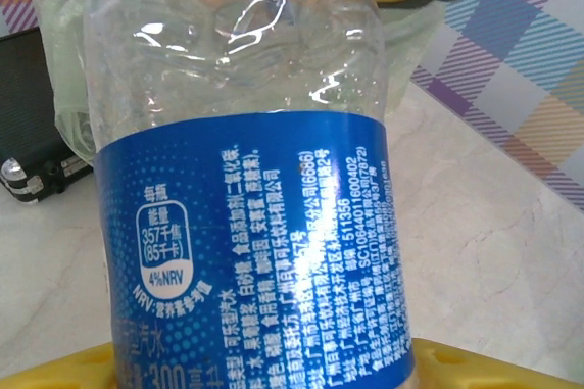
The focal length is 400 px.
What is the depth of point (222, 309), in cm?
6.2
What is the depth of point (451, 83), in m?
0.735
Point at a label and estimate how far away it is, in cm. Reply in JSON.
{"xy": [259, 306], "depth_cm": 6.2}
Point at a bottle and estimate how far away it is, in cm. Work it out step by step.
Location: (237, 74)
Endpoints: (101, 217), (391, 196)
Size in the image = sqrt((391 - 101)**2 + (217 - 196)**2) = 291 px
Physical size ~ 5.6 cm
Distance = focal length * physical size / size in the image = 400 * 5.6 / 291 = 7.7 cm
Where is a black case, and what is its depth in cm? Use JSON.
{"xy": [1, 109], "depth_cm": 41.4}
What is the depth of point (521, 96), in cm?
65.5
